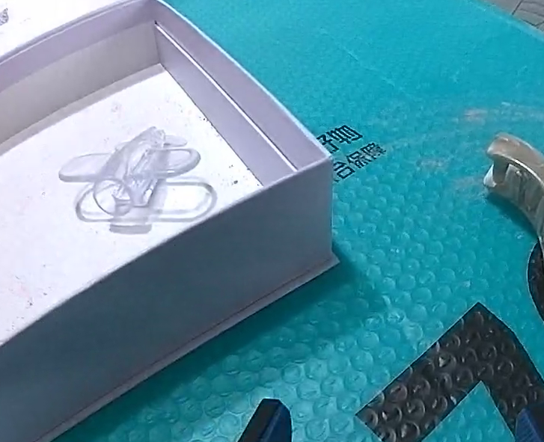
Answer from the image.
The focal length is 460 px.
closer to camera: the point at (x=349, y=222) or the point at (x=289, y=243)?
The closer one is the point at (x=289, y=243).
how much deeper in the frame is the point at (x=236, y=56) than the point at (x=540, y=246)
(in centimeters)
Looks like 12.8 cm.
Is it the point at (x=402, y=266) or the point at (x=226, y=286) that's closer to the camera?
The point at (x=226, y=286) is nearer the lens.
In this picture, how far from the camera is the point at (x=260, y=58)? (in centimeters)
Roughly 30.8 cm.
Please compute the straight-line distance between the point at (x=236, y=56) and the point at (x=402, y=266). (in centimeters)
My estimate is 20.4 cm.
